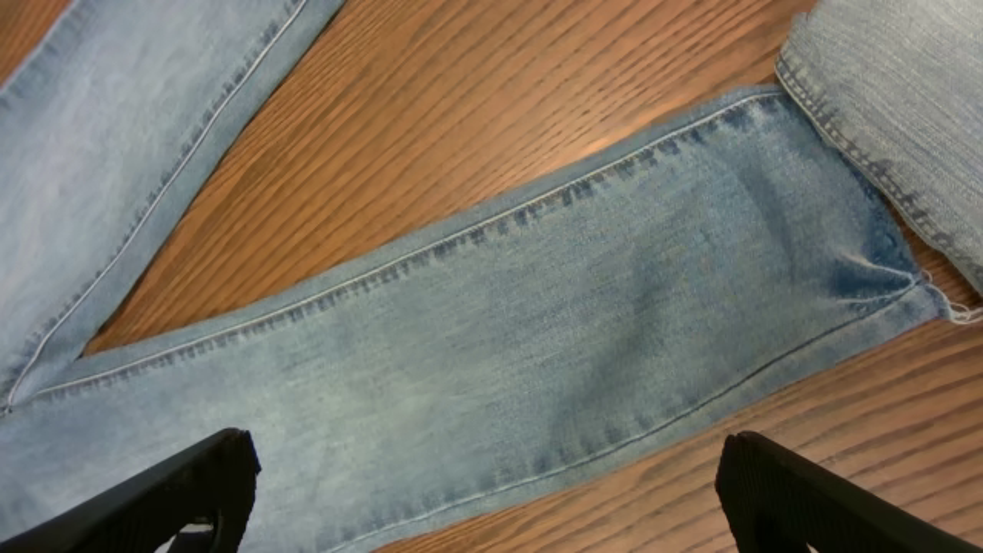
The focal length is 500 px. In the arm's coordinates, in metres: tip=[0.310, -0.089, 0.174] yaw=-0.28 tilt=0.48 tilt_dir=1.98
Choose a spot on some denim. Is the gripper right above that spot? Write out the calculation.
Denim: at (541, 338)
Going straight down, the gripper lands at: (594, 319)
Error right in the picture ≈ -0.029 m
Error up in the picture ≈ -0.012 m
Picture right, in the arm's axes = (cos(yaw), sin(yaw)) = (cos(-0.28), sin(-0.28)) = (0.961, -0.276)
Picture up, in the arm's axes = (-sin(yaw), cos(yaw)) = (0.276, 0.961)
Move = error right × picture right + error up × picture up = -0.029 × (0.961, -0.276) + (-0.012) × (0.276, 0.961) = (-0.031, -0.004) m
Goal = tip + move = (0.310, -0.089) + (-0.031, -0.004) = (0.279, -0.093) m
Distance to move = √((-0.031)² + (-0.004)²) = 0.031 m
Lined up (within 0.02 m)? 0.031 ≥ 0.02, so no
